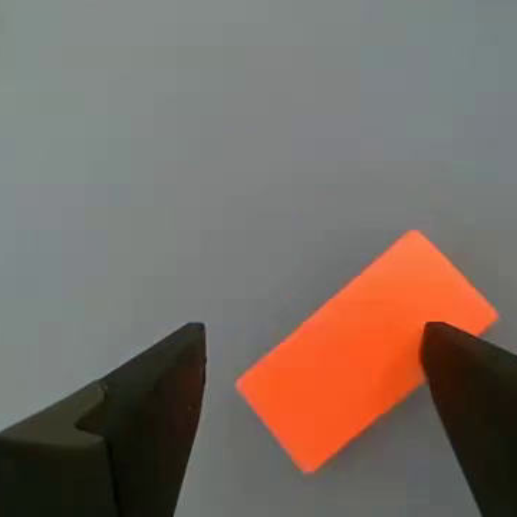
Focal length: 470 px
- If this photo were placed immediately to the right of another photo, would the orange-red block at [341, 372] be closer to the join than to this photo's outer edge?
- no
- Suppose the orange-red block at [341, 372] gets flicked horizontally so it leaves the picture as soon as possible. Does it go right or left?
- right
